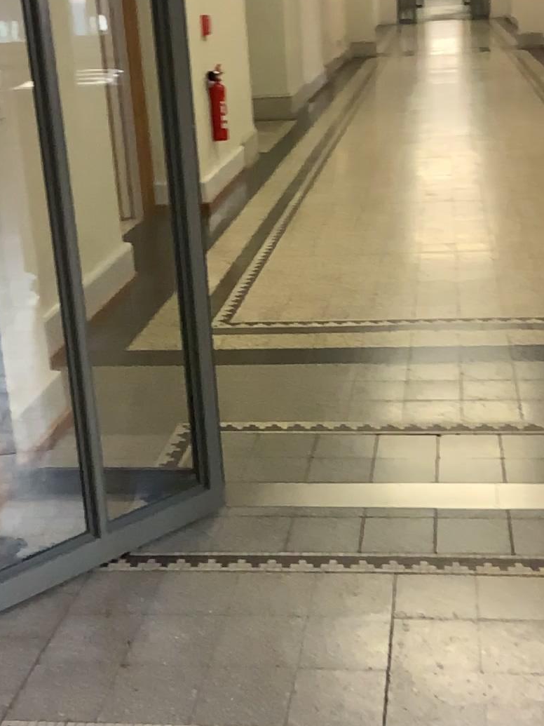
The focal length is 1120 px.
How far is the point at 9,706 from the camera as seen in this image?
2.45 metres

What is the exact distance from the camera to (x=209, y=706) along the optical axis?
94.3 inches

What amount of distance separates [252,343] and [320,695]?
233 centimetres

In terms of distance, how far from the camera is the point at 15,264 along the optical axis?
3.55 m

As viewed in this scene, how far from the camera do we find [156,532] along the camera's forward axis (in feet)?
10.1

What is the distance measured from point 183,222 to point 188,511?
2.69ft

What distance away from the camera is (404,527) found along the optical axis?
309 centimetres

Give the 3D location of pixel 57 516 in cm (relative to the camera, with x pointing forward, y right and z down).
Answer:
(316, -60, 43)

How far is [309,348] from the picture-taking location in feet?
14.8

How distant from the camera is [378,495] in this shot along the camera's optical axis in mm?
3286

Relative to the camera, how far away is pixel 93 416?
296 cm

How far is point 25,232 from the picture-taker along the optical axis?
354 cm

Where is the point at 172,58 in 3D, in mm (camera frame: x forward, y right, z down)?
(2784, -250, -764)

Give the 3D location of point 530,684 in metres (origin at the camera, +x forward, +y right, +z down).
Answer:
(2.39, 0.55, 0.68)
